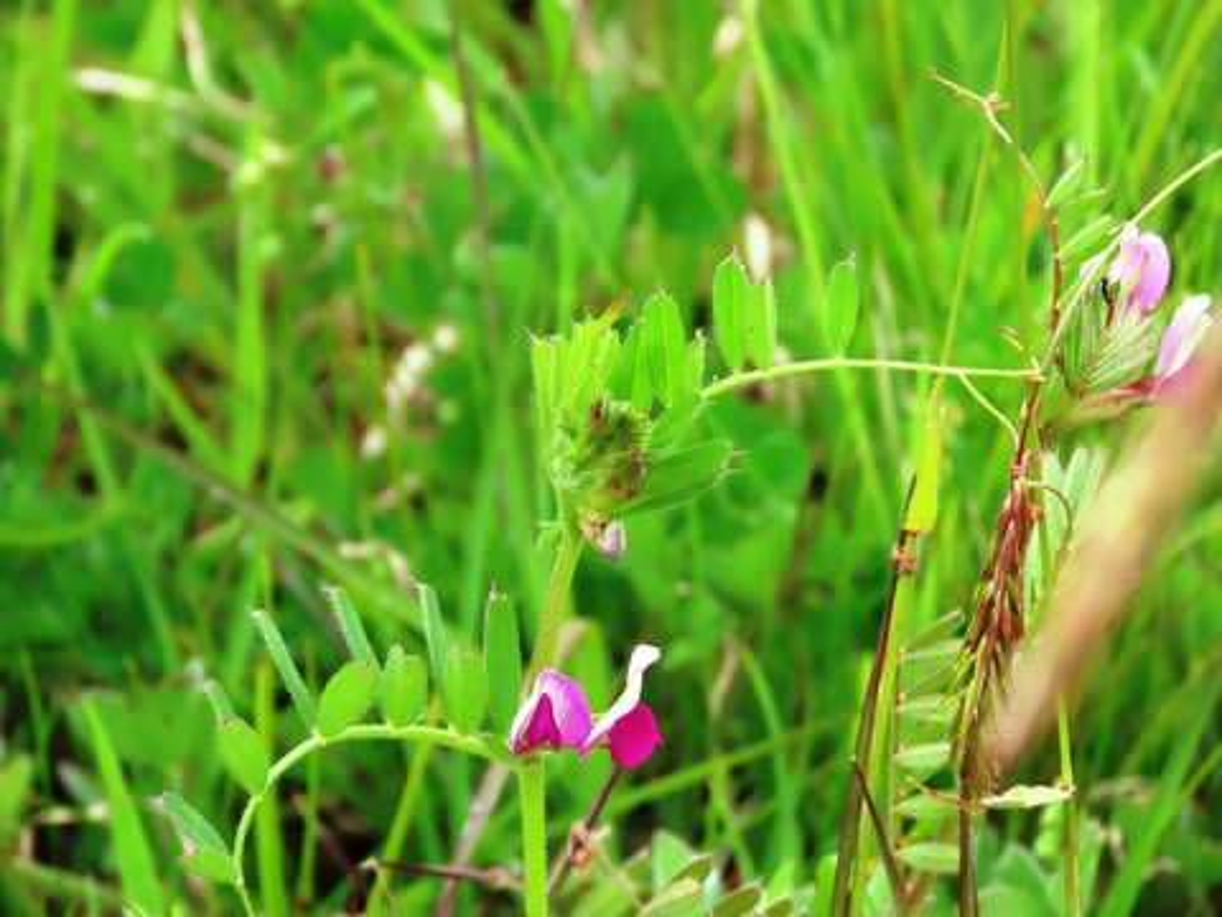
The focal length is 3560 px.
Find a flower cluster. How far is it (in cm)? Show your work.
Location: (1144, 299)
Endpoints: (1129, 227), (1182, 378)
Size in the image = sqrt((1182 - 1129)^2 + (378 - 227)^2) = 160 px
Real size ≈ 1.9 cm
Distance = focal length * real size / size in the image = 3560 * 1.9 / 160 = 42.3 cm
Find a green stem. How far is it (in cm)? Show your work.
Location: (856, 365)
Endpoints: (701, 390), (1034, 370)
Size in the image = sqrt((1034 - 701)^2 + (390 - 370)^2) = 334 px
Real size ≈ 4.0 cm
Distance = focal length * real size / size in the image = 3560 * 4.0 / 334 = 42.6 cm
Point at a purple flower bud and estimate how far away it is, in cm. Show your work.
Location: (576, 724)
Endpoints: (512, 724), (653, 711)
Size in the image = sqrt((653 - 512)^2 + (724 - 711)^2) = 142 px
Real size ≈ 1.6 cm
Distance = focal length * real size / size in the image = 3560 * 1.6 / 142 = 40.1 cm
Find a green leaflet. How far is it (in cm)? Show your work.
Location: (347, 699)
Endpoints: (322, 734), (367, 663)
Size in the image = sqrt((367 - 322)^2 + (734 - 663)^2) = 84 px
Real size ≈ 1.0 cm
Distance = focal length * real size / size in the image = 3560 * 1.0 / 84 = 42.4 cm
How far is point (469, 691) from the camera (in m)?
0.424
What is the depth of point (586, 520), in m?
0.412
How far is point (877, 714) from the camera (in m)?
0.442
